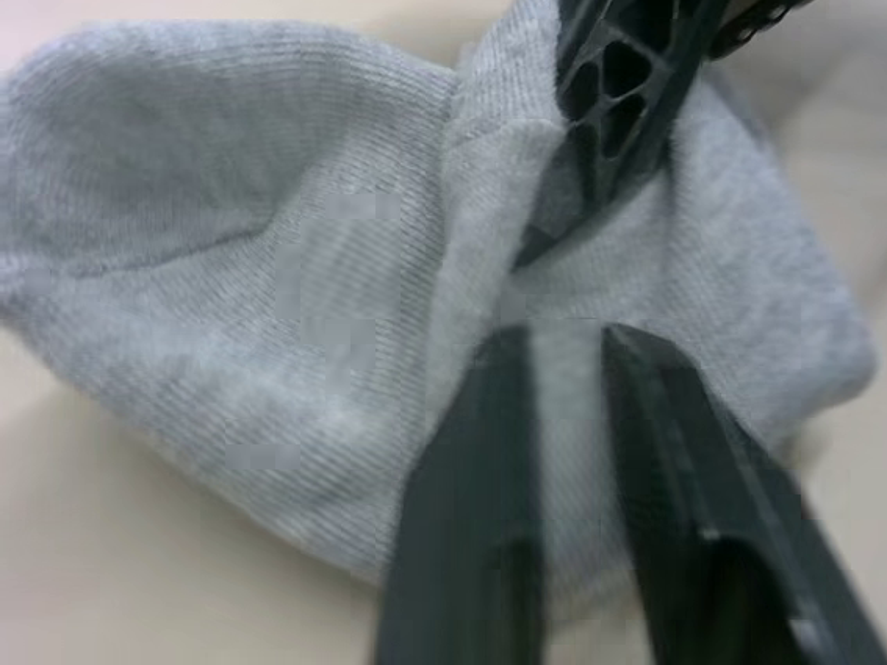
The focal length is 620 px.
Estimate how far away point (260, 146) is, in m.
0.109
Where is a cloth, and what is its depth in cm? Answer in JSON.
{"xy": [262, 219], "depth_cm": 11.1}
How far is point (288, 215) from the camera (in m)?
0.111
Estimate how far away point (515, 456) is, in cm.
6.6
